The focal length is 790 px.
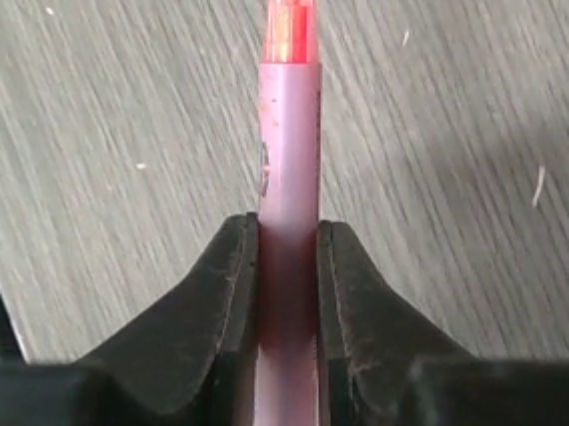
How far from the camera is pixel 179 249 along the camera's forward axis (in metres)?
0.233

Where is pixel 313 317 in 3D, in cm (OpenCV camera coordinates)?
(0.5, 1.8, 13.9)

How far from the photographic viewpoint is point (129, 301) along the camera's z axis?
0.244 meters

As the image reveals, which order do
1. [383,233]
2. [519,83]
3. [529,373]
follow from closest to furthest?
[529,373]
[519,83]
[383,233]

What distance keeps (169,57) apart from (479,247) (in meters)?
0.100

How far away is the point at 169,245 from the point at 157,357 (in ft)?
0.499

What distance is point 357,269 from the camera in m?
0.115

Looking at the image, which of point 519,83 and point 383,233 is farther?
point 383,233

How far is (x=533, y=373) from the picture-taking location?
0.113ft

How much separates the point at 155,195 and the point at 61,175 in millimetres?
34

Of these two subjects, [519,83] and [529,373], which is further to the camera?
[519,83]

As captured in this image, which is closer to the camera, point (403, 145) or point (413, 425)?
point (413, 425)

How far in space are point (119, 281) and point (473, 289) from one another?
10.8cm

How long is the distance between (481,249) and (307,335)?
0.248 feet

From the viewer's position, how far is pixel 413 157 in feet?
0.654

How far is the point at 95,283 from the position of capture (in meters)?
0.248

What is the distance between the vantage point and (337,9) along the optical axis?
0.199 metres

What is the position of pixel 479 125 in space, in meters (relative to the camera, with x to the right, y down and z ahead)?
(0.048, -0.022, 0.191)

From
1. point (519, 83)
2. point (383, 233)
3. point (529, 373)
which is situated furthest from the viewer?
point (383, 233)

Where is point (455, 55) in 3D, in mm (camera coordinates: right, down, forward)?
(42, -39, 190)

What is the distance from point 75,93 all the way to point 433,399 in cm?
21.7

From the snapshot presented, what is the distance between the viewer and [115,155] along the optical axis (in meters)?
0.236

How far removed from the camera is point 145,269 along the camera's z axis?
0.785 ft
